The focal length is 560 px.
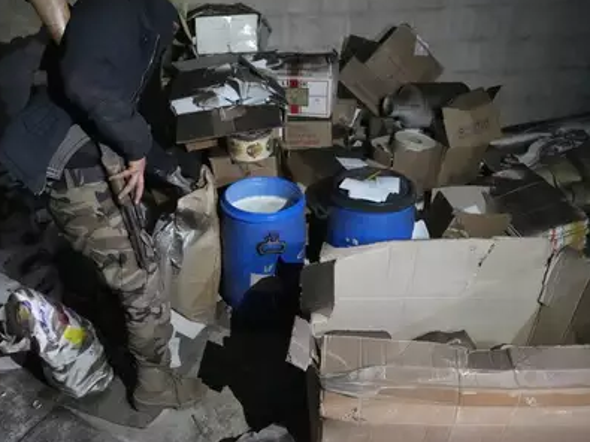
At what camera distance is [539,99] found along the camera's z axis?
3.37m

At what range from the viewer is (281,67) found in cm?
258

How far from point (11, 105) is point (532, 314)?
1935mm

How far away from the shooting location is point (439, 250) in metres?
1.72

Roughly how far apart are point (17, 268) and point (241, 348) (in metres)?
1.15

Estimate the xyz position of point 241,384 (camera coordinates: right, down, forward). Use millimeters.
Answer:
(-200, 593, 2065)

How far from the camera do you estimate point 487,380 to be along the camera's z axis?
1.33 metres

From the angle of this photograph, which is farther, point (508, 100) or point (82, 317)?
point (508, 100)

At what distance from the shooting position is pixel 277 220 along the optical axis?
201cm

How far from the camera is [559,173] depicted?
2.88 meters

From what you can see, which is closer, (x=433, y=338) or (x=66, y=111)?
(x=66, y=111)

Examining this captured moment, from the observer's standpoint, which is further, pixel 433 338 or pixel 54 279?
pixel 54 279

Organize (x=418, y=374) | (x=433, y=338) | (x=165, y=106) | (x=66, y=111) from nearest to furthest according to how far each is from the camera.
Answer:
1. (x=418, y=374)
2. (x=66, y=111)
3. (x=433, y=338)
4. (x=165, y=106)

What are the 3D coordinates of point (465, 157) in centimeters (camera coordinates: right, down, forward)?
(80, -30, 278)

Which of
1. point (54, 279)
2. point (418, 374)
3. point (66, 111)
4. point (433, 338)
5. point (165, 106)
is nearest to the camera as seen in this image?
point (418, 374)

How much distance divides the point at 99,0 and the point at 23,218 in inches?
67.8

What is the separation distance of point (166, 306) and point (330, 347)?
81 cm

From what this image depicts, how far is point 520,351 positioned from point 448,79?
86.4 inches

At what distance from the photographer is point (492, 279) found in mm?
1807

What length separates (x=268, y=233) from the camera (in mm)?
2035

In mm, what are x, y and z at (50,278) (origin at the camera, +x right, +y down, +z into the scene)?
(-1104, 260, 2453)

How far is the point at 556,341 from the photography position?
6.16 feet

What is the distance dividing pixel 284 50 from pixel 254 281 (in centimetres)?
150
